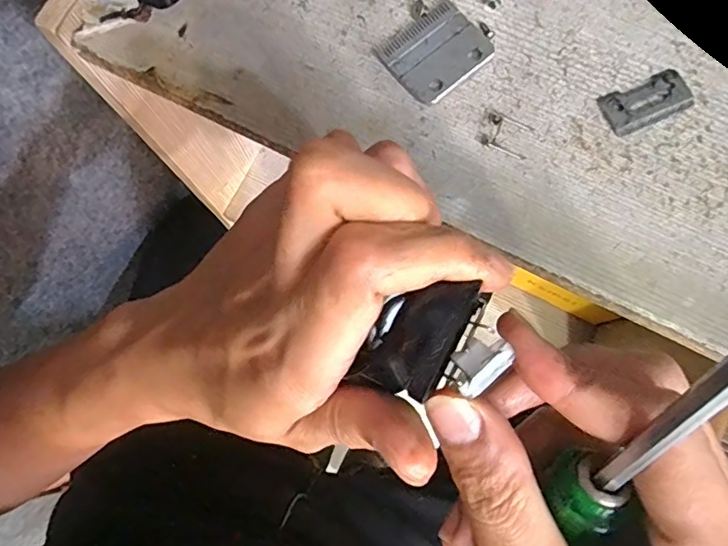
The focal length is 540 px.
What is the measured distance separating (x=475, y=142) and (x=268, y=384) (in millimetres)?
156

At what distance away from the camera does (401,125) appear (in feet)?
0.846

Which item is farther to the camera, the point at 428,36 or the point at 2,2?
the point at 2,2

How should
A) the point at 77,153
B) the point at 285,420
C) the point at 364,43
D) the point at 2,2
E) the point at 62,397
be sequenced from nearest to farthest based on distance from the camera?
the point at 285,420
the point at 62,397
the point at 364,43
the point at 2,2
the point at 77,153

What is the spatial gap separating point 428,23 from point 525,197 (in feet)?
0.327

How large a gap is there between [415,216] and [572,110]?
0.151 meters

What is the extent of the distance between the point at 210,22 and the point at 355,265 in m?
0.206

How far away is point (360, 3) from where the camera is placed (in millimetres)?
272

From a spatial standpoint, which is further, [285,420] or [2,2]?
[2,2]

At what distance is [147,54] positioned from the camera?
0.887 feet

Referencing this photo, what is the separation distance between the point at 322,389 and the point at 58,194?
47.9 cm

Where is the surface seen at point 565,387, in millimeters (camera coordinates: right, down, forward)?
(54, 31, 143)

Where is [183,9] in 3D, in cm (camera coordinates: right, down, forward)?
(-9.2, -13.5, 27.5)

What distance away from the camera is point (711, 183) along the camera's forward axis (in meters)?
0.245

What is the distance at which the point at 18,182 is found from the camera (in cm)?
47.6

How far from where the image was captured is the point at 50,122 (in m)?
0.476

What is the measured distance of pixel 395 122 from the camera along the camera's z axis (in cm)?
25.8

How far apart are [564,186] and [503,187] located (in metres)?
0.028

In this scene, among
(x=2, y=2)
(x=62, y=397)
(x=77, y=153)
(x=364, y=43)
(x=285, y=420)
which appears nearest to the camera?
(x=285, y=420)

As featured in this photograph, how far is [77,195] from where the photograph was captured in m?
0.555

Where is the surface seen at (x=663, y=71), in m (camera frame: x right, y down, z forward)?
(0.143, -0.097, 0.257)

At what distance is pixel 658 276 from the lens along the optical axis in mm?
238

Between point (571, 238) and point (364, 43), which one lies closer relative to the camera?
point (571, 238)
